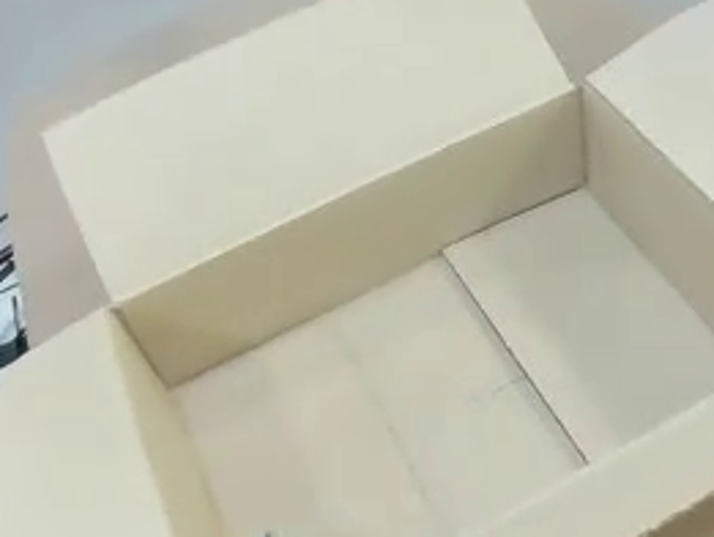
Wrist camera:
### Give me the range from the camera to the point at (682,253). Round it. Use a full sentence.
The estimated depth of the point at (682,253) from the camera is 61 centimetres.

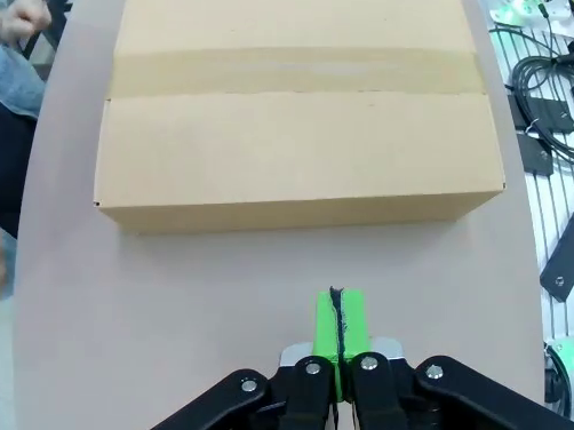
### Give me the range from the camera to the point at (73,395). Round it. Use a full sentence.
The estimated depth of the point at (73,395) from the camera is 37 centimetres.

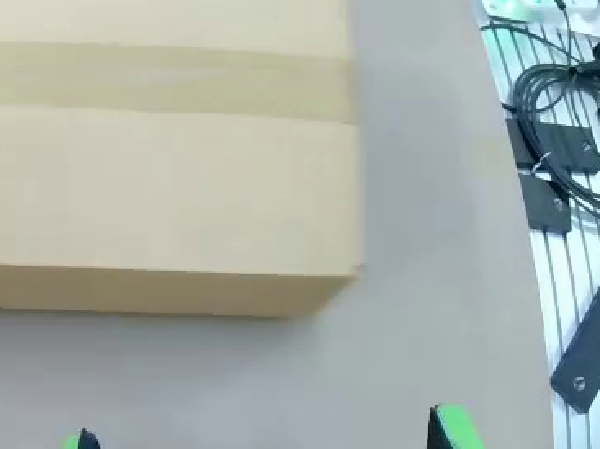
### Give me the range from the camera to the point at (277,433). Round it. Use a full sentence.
The estimated depth of the point at (277,433) from the camera is 39 centimetres.

